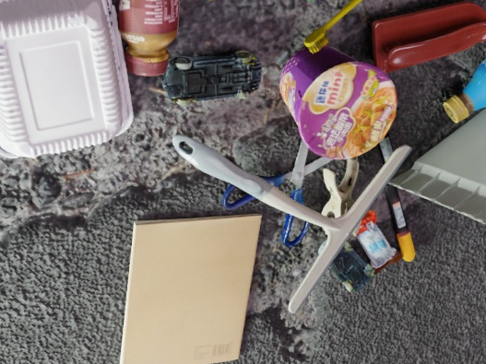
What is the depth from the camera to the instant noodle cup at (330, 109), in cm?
90.8
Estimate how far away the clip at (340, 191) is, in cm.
101.2
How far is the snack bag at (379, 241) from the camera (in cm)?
107.2
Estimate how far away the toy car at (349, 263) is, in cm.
106.2
